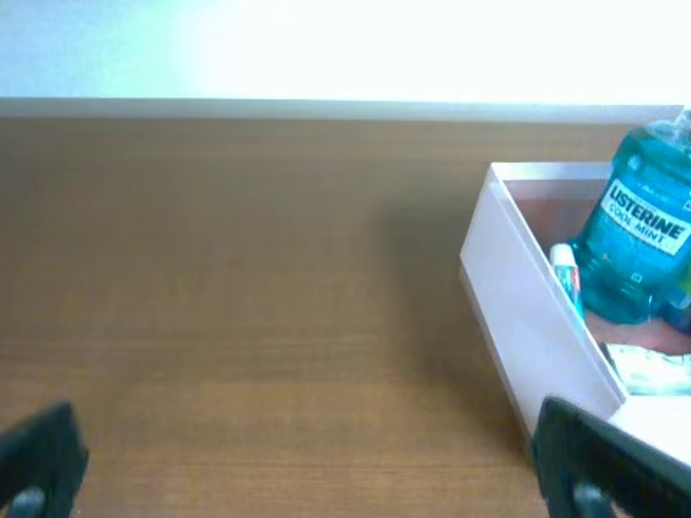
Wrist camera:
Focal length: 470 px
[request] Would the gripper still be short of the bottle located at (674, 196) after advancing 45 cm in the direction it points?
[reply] No.
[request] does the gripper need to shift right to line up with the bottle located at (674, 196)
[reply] Yes.
